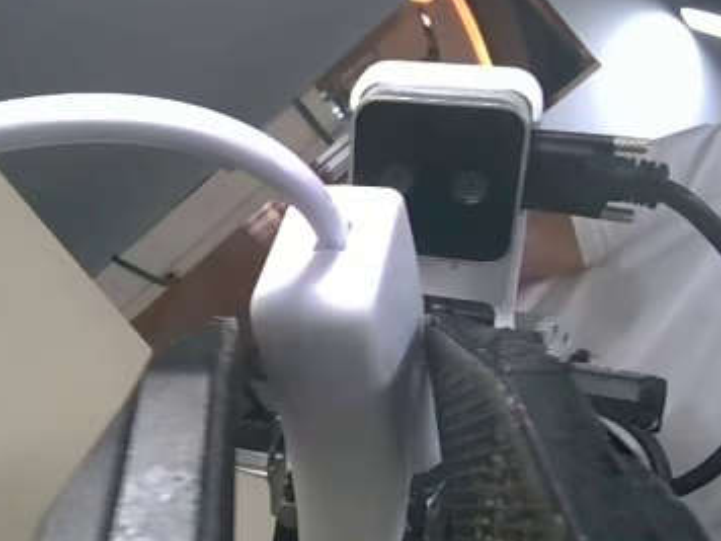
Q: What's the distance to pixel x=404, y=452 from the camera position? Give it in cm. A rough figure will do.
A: 10 centimetres.
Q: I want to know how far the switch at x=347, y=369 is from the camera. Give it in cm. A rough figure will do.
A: 9 centimetres.
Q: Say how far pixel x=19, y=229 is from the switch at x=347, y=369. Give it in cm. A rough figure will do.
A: 57 centimetres.
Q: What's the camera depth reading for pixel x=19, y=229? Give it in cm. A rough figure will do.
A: 59 centimetres.
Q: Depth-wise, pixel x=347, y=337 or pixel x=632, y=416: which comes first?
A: Pixel x=347, y=337.
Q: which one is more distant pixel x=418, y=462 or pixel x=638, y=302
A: Pixel x=638, y=302.
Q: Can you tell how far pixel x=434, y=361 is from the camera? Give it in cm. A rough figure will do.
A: 9 centimetres.
